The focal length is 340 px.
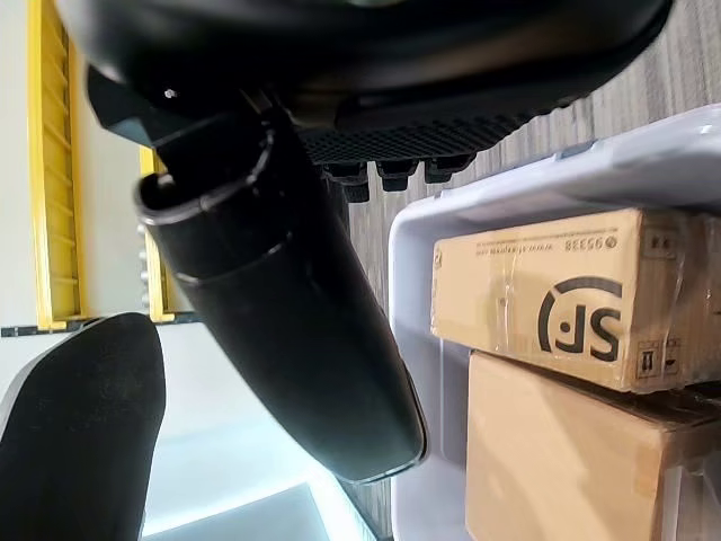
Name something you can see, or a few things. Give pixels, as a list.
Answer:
- narrow box (552, 298)

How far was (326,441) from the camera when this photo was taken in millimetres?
82

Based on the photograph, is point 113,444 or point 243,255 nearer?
point 243,255

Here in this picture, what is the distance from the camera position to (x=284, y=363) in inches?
2.72

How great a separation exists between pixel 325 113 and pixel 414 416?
7.7 centimetres

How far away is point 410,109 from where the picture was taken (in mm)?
64

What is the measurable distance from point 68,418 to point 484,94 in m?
0.113

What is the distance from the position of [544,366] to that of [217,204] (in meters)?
0.260

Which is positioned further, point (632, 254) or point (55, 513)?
point (632, 254)

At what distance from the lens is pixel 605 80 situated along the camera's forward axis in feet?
0.185

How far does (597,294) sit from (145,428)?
234 mm

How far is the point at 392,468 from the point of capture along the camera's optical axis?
0.318 feet

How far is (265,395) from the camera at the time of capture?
75 mm

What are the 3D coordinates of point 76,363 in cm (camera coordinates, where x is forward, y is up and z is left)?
(8.5, -2.1, 7.1)

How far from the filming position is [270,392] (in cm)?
7.3

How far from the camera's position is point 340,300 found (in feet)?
0.221

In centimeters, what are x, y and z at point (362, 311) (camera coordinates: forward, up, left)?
(7.3, -0.7, -0.1)

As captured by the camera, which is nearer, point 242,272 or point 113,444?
point 242,272
